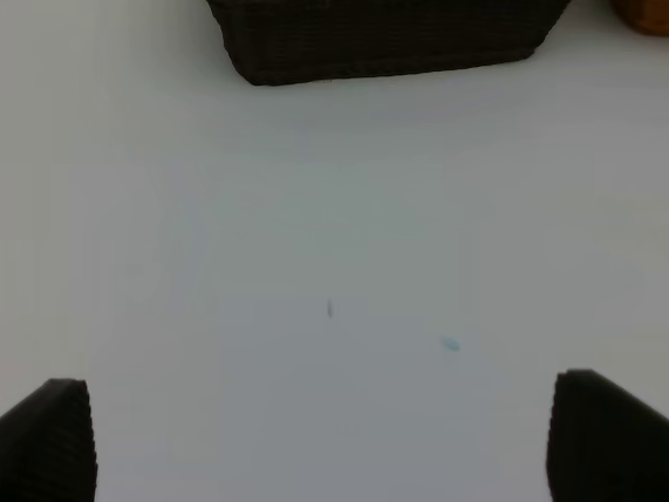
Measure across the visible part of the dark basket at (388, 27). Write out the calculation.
True span ≈ 24.7 cm
Edges: (211, 12), (562, 12)
Span in pixels = 562 - 211 = 351 px
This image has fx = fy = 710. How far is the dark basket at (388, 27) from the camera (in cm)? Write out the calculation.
Depth = focal length × true span / span in pixels = 710 × 24.7 / 351 = 50.0 cm
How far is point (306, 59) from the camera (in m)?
0.510
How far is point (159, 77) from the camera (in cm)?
53.2
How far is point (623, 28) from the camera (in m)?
0.574
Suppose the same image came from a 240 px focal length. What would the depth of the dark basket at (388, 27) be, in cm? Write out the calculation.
Depth = focal length × true span / span in pixels = 240 × 24.7 / 351 = 16.9 cm
